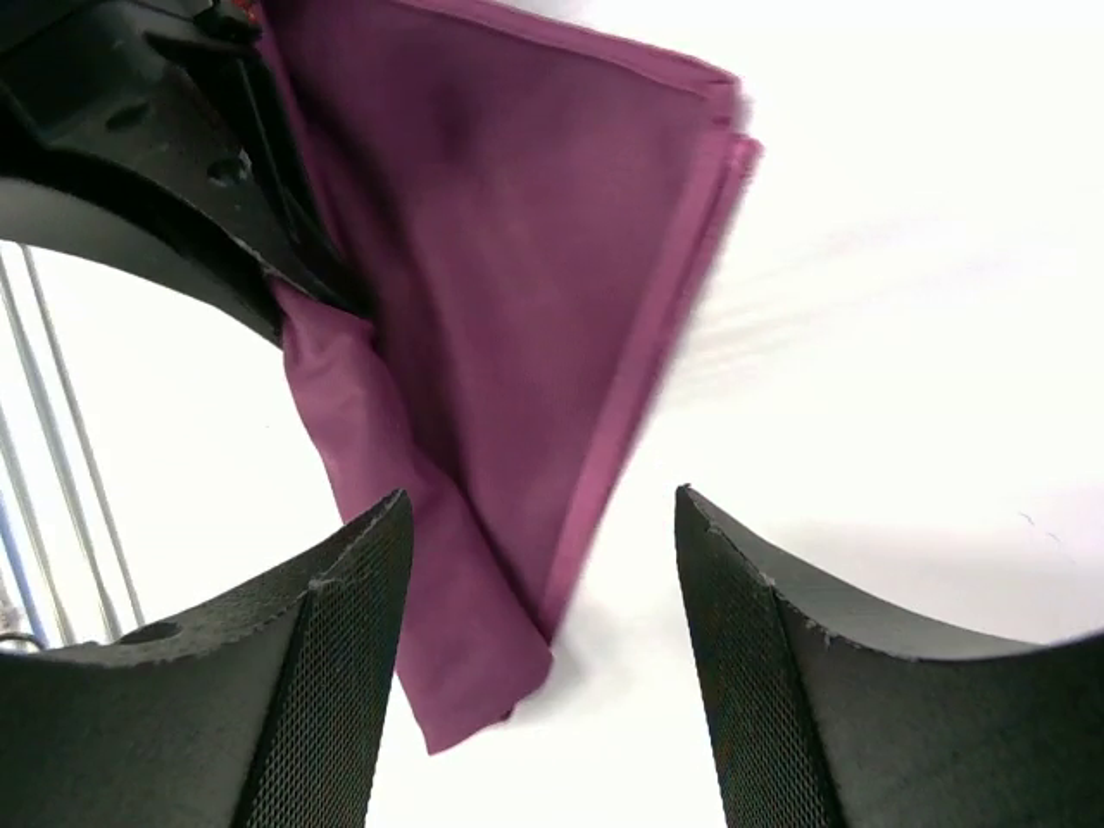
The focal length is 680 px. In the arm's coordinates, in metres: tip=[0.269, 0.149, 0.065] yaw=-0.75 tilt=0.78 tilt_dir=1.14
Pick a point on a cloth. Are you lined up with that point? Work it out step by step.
Cloth: pixel (526, 176)
Going straight down, the gripper lands at: (598, 459)
Error right in the picture ≈ -0.021 m
Error up in the picture ≈ 0.083 m
Picture right, in the arm's axes = (cos(yaw), sin(yaw)) = (cos(-0.75), sin(-0.75)) = (0.732, -0.682)
Picture up, in the arm's axes = (-sin(yaw), cos(yaw)) = (0.682, 0.732)
Move = error right × picture right + error up × picture up = -0.021 × (0.732, -0.682) + 0.083 × (0.682, 0.732) = (0.041, 0.075) m
Target = tip + move = (0.269, 0.149) + (0.041, 0.075) = (0.310, 0.224) m
Length of the move = √(0.041² + 0.075²) = 0.085 m
Lined up (within 0.02 m)? 0.085 ≥ 0.02, so no
